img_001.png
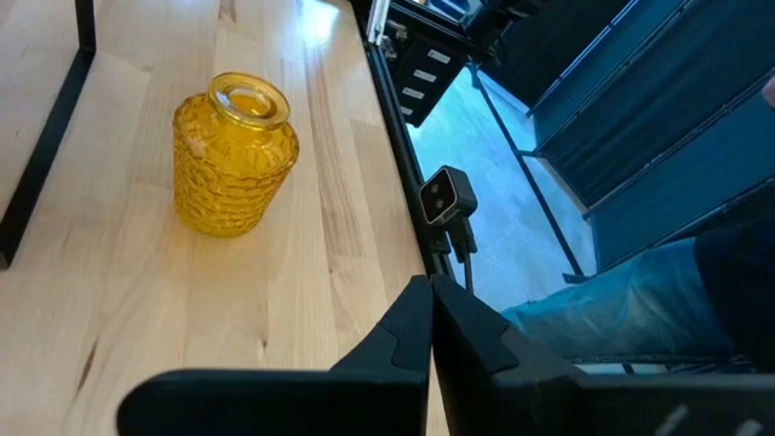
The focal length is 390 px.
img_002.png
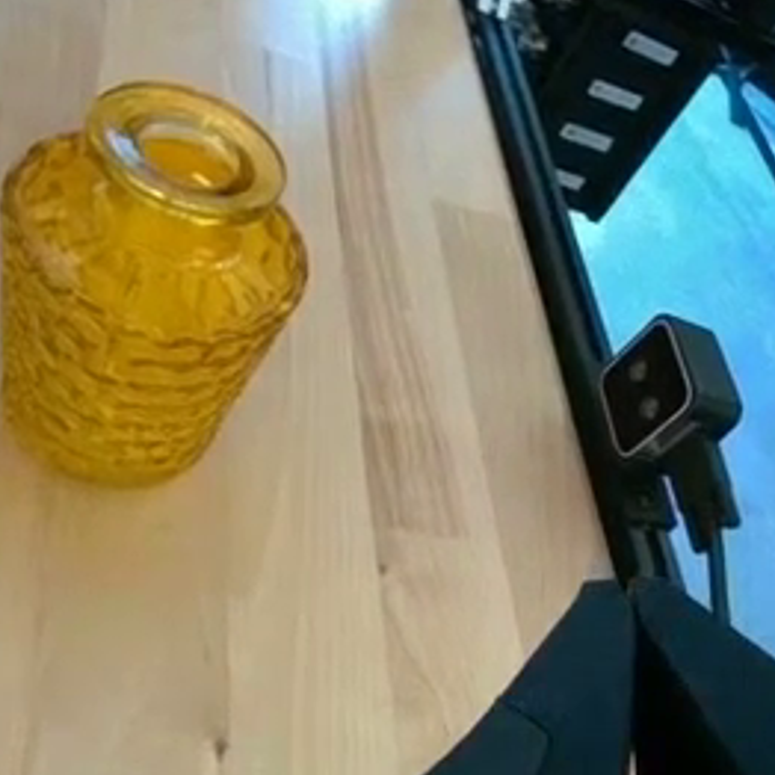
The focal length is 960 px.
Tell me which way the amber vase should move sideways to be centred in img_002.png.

right

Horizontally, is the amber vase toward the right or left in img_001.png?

left

